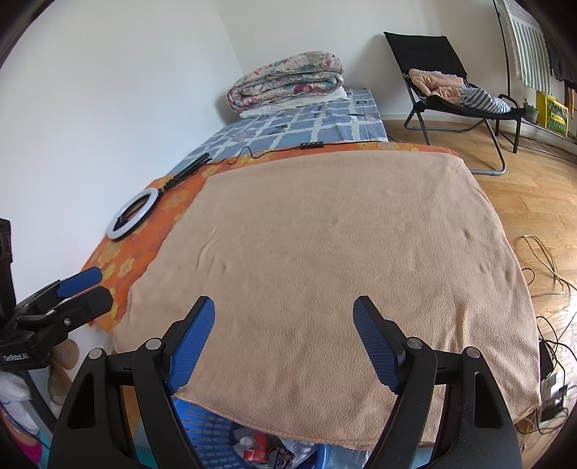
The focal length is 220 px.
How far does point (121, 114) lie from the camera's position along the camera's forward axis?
0.66 metres

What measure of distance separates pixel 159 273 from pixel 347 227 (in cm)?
34.9

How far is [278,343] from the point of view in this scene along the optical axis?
0.773 ft

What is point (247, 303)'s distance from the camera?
0.28m

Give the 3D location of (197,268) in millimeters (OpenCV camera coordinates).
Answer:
(-147, 49, 356)

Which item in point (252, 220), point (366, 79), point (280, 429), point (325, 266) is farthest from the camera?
point (366, 79)

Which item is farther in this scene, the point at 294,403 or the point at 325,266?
the point at 325,266

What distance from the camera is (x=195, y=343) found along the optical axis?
86 millimetres

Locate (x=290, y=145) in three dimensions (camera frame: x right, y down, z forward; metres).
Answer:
(0.022, -0.320, 0.706)

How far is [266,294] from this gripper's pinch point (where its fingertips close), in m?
0.16

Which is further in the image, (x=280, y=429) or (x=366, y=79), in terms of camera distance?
(x=366, y=79)

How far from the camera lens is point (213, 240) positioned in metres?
0.40

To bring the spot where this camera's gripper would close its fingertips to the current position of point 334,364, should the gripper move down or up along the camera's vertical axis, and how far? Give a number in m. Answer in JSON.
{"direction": "down", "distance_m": 0.094}

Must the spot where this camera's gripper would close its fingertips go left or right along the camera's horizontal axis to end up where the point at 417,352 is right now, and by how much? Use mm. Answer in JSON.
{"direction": "right", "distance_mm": 49}

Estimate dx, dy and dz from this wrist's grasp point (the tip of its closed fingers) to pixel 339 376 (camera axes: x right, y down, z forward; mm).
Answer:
(56, 104, 62)

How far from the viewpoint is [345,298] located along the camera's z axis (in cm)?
25.2

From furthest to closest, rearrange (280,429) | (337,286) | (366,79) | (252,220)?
1. (366,79)
2. (252,220)
3. (337,286)
4. (280,429)

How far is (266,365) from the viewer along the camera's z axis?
0.723 feet

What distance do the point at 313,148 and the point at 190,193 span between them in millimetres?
379

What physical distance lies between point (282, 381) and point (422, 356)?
0.19m

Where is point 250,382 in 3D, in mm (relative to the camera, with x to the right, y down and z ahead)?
(-38, 159, 210)

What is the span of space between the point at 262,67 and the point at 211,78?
407 mm

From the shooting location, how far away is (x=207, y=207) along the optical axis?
1.617 feet

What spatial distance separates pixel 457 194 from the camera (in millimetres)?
313

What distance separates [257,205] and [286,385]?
0.33m

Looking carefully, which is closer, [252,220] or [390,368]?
[390,368]

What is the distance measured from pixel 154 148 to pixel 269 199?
2.697 feet
